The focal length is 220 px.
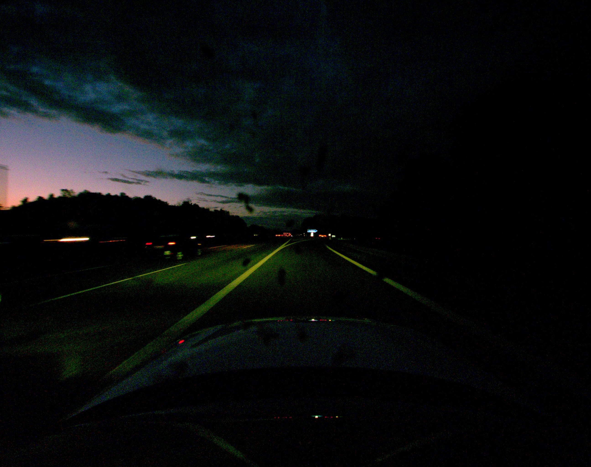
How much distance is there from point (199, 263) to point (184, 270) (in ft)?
6.22

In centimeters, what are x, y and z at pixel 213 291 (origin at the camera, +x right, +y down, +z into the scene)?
(-222, 152, 570)

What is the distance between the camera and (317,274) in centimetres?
787

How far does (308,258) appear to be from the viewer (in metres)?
13.0

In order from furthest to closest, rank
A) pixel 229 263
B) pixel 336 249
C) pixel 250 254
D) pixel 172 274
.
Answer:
pixel 336 249 > pixel 250 254 > pixel 229 263 > pixel 172 274

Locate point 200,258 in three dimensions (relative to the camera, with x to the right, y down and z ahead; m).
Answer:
(-6.01, 1.58, 13.34)

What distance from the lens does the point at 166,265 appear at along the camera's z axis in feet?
34.7

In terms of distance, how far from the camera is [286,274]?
7.91 meters

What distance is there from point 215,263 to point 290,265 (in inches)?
152

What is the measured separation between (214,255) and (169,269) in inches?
218

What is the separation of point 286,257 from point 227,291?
774cm

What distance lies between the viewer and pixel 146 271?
896 cm

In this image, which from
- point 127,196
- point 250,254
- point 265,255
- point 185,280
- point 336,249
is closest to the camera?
point 185,280

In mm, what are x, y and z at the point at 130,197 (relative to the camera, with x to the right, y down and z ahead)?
(-60881, -12248, 79444)

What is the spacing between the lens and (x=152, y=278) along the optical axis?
757cm

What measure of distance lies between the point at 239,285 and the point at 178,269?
452 centimetres

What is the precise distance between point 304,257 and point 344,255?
3.03 meters

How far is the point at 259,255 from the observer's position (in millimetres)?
14666

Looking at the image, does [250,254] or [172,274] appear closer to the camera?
[172,274]

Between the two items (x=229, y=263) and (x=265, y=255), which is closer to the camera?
(x=229, y=263)

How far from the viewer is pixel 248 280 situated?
6933 millimetres

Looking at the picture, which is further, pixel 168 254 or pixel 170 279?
pixel 168 254

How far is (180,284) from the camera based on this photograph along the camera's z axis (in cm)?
661
